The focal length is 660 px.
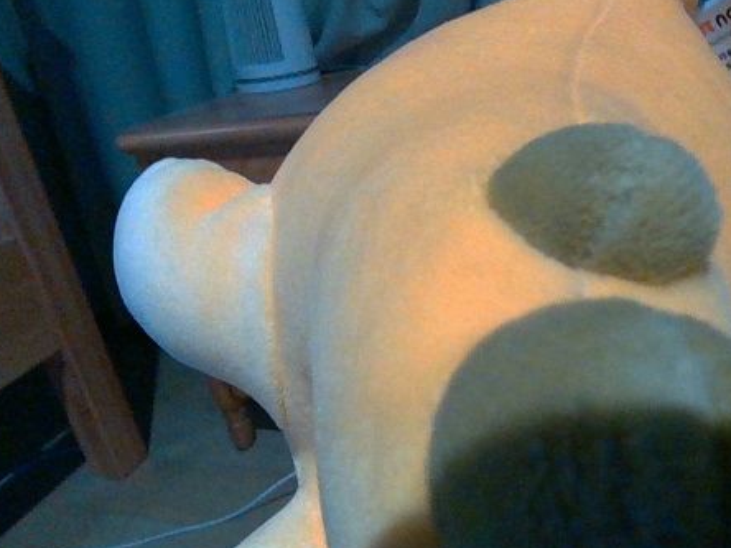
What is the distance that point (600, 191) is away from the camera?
0.203ft

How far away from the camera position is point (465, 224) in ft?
0.225

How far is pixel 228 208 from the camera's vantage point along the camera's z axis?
0.418 ft

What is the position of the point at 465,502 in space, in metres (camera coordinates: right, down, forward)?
(0.008, 0.019, 0.053)

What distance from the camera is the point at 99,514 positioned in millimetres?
966

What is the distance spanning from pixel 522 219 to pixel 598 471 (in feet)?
0.091

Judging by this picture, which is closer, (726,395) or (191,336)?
(726,395)

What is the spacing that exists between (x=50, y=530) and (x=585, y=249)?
1.076 metres

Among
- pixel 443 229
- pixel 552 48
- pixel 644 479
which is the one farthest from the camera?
pixel 552 48

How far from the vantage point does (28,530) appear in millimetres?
966

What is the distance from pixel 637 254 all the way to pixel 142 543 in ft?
3.144

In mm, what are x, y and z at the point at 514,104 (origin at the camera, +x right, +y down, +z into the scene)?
(21, -24, 94)

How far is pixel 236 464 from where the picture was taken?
3.297 feet

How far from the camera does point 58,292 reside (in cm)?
91.8

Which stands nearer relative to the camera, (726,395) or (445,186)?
(726,395)

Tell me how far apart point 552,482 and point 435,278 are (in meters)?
0.024

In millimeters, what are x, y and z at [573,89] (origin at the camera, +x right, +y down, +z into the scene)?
(35, -31, 108)

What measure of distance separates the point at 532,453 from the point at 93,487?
1112 mm

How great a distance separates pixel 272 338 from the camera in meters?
0.125

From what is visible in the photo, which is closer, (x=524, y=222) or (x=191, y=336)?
(x=524, y=222)

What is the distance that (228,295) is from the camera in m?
0.129

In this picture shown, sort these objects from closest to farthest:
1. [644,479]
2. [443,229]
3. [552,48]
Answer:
[644,479], [443,229], [552,48]
